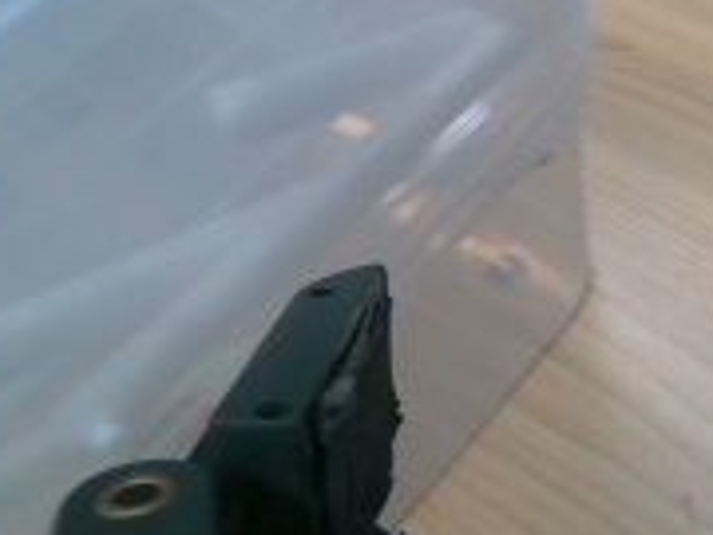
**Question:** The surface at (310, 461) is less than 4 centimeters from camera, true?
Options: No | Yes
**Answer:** No

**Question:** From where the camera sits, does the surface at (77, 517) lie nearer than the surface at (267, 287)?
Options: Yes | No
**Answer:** Yes

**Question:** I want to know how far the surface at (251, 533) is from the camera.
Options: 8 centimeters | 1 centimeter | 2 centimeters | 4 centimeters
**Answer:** 8 centimeters

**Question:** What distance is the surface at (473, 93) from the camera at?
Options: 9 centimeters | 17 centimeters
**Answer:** 17 centimeters

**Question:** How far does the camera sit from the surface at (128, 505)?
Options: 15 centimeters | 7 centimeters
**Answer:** 7 centimeters

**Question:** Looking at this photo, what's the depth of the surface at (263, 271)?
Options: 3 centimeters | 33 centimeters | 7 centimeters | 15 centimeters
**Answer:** 15 centimeters

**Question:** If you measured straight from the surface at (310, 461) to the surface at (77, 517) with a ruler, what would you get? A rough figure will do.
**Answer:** 2 centimeters

